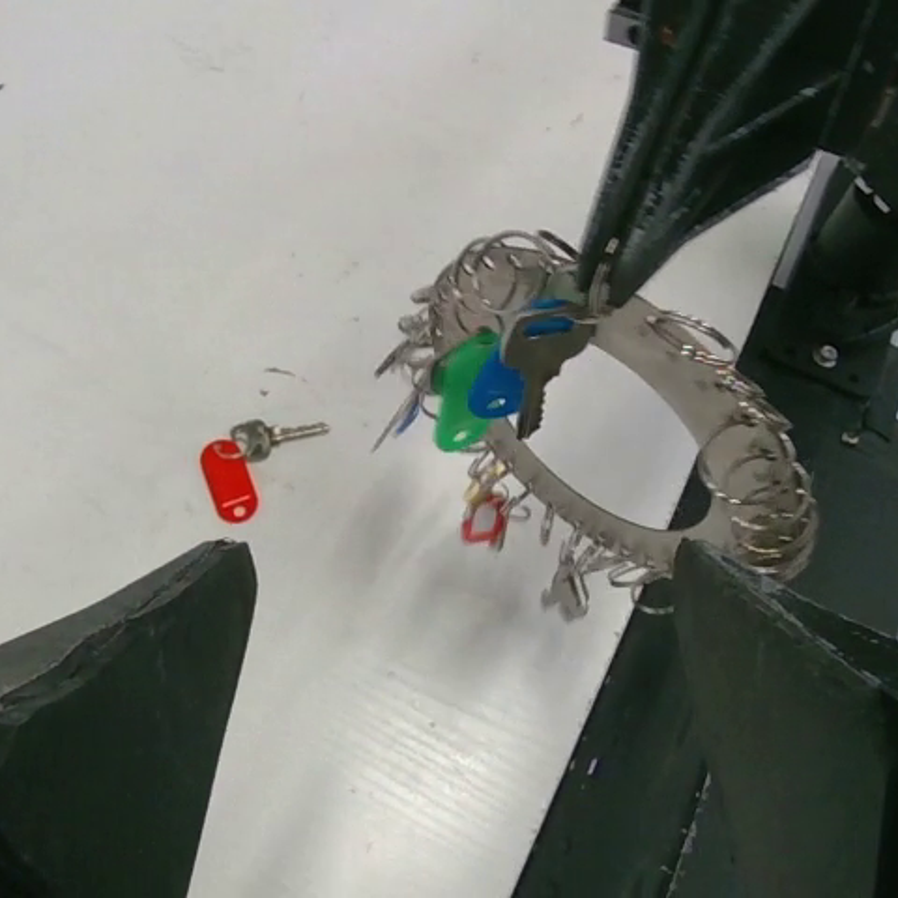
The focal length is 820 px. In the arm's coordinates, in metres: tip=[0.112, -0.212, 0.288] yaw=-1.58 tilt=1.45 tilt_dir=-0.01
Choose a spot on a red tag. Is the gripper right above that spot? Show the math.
Red tag: at (232, 491)
Spot straight below the gripper: (441, 808)
Gap right in the picture: about -0.114 m
Gap up in the picture: about 0.151 m
Picture right, in the arm's axes = (cos(yaw), sin(yaw)) = (cos(-1.58), sin(-1.58)) = (-0.009, -1.000)
Picture up, in the arm's axes = (-sin(yaw), cos(yaw)) = (1.000, -0.009)
Move = gap right * picture right + gap up * picture up = -0.114 * (-0.009, -1.000) + 0.151 * (1.000, -0.009) = (0.152, 0.113) m
Goal = tip + move = (0.112, -0.212) + (0.152, 0.113) = (0.264, -0.099) m
Distance to move = sqrt(0.152^2 + 0.113^2) = 0.189 m
Lined up (within 0.02 m)? 0.189 >= 0.02, so no
